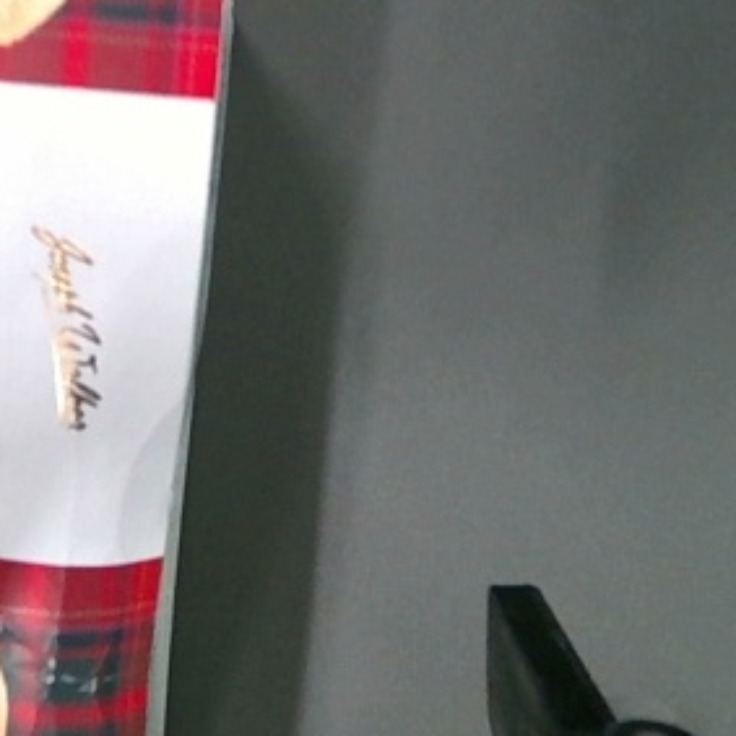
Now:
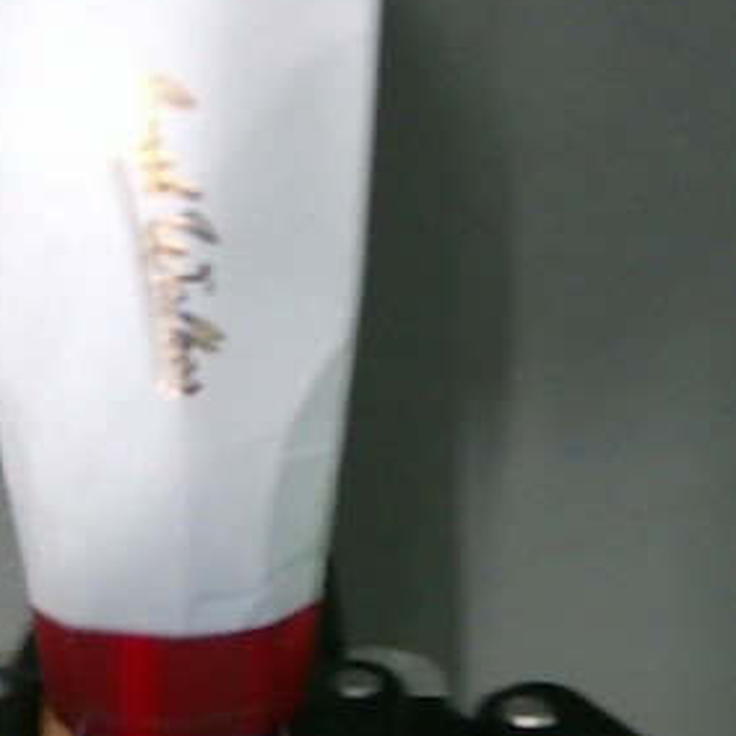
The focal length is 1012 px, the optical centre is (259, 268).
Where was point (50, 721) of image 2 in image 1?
on the gripper
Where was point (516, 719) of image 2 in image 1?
on the gripper
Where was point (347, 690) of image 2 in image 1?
on the gripper
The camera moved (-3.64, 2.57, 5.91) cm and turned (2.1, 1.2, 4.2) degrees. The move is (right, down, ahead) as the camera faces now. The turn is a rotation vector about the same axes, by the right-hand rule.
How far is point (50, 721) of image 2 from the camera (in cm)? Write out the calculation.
Same point in image 1: it moves with the camera, so can't triangulate
Depth ~ 10.3 cm
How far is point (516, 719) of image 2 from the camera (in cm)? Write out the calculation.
Same point in image 1: it moves with the camera, so can't triangulate
Depth ~ 10.6 cm
